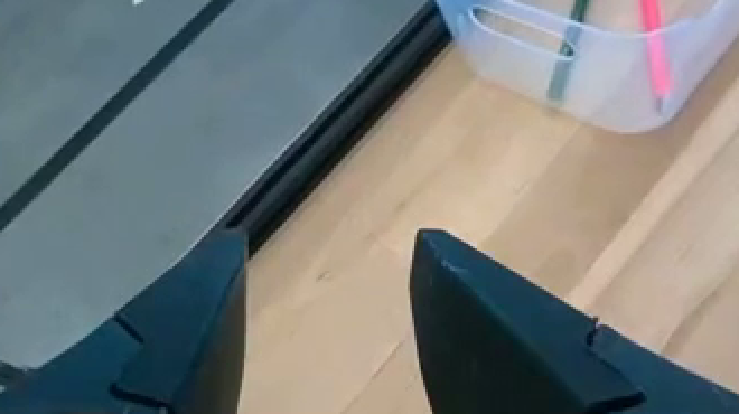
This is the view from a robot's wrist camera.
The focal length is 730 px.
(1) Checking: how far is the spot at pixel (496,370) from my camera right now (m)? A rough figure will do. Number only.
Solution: 0.08
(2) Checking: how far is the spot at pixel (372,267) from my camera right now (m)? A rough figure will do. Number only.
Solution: 0.39
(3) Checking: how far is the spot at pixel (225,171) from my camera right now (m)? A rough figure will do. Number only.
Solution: 1.66
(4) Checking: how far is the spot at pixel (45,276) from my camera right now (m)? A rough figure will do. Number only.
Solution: 1.64
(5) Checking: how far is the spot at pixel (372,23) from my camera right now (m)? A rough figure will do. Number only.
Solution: 1.79
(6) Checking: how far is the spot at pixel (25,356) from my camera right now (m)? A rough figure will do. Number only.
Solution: 1.53
